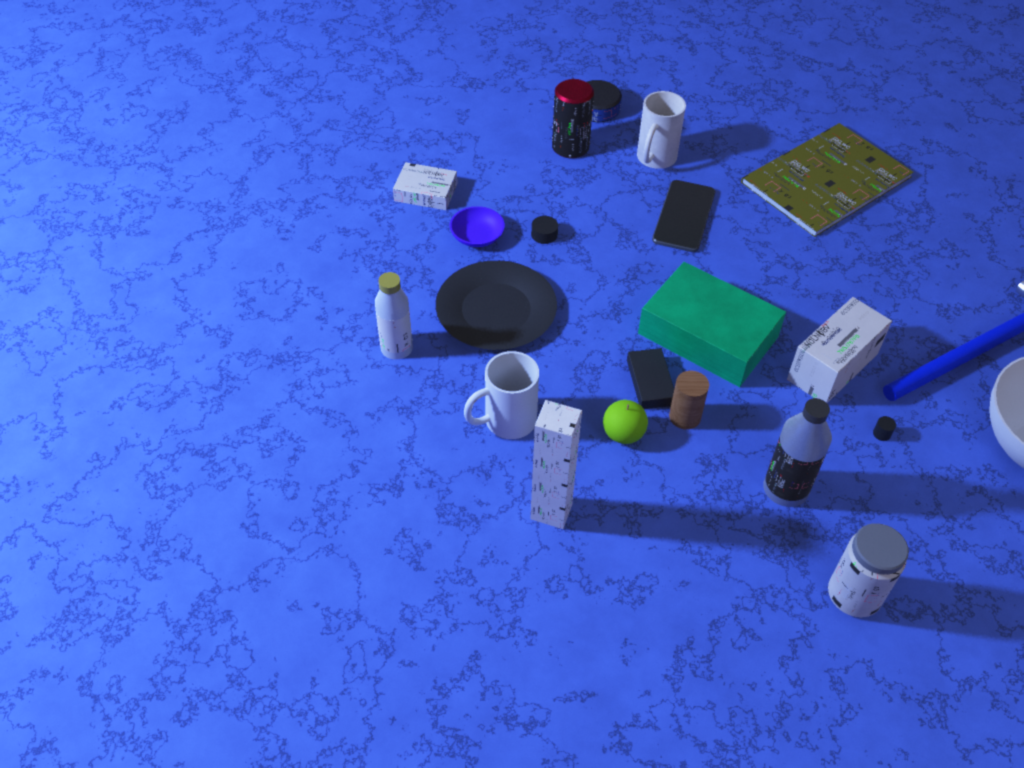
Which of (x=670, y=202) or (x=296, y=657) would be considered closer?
(x=296, y=657)

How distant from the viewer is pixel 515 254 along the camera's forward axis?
169.3 cm

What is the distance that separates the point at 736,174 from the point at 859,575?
0.825 m

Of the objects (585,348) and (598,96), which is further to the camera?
(598,96)

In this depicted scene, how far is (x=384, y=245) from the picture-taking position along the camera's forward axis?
1703 mm

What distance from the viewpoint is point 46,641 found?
1275 mm

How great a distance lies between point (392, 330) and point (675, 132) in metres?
0.623

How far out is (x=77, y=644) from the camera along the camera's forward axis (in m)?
1.273

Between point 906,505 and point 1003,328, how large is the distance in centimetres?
35.8

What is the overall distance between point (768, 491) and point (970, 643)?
30.1 cm

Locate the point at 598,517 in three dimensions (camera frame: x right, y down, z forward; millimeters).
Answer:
(113, 175, 1391)

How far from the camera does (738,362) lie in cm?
149.5

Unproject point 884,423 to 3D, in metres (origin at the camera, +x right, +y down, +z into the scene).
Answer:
(0.513, 0.054, 1.461)

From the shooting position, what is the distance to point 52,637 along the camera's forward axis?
4.193 feet

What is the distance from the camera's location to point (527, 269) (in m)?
1.653

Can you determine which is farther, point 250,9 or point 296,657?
point 250,9

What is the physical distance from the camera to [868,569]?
1223 millimetres
